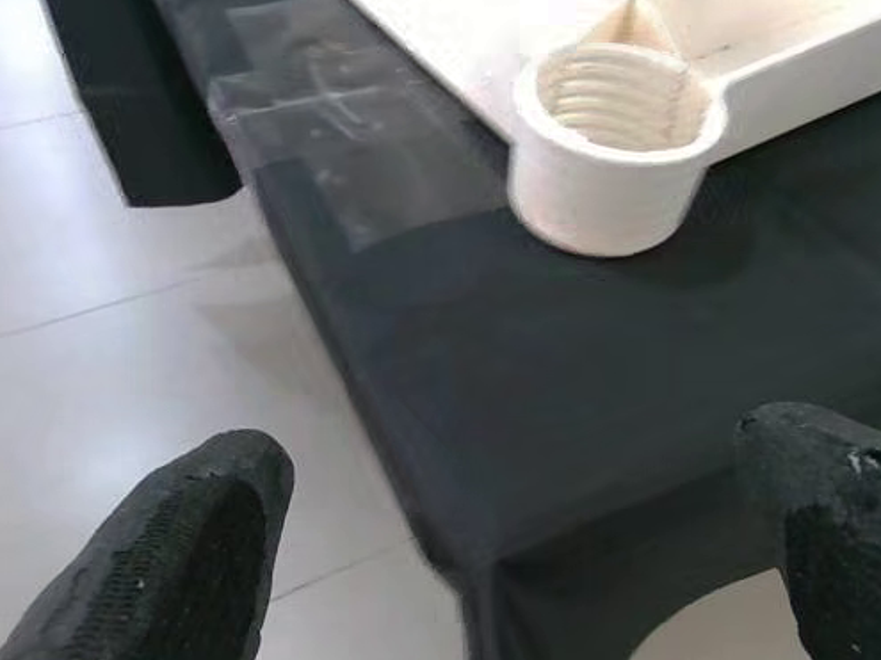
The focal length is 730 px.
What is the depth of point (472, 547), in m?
0.17
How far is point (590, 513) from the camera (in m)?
0.18
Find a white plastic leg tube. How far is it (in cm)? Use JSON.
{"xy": [634, 162], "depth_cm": 20.5}
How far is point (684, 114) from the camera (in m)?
0.22
